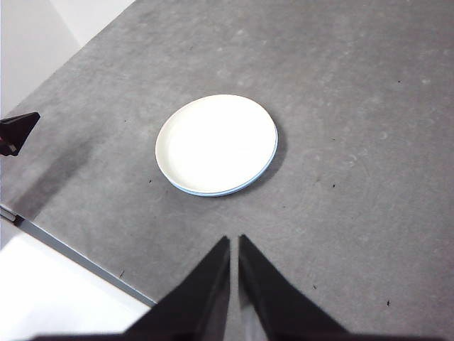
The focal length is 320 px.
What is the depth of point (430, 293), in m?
0.357
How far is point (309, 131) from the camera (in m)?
0.532
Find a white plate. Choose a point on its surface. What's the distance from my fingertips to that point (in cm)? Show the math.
Where the fingertips would meet: pixel (235, 246), depth ≈ 12.3 cm
White plate: pixel (216, 145), depth ≈ 54.4 cm
Ahead = object depth − fingertip depth = 54.4 − 12.3 = 42.1 cm
Right of the fingertips ≈ -2.8 cm
Down from the fingertips ≈ -7.1 cm
Total distance = √(ahead² + right² + down²) = √(42.1² + (-2.8)² + (-7.1)²) = 42.8 cm
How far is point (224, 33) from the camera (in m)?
0.758
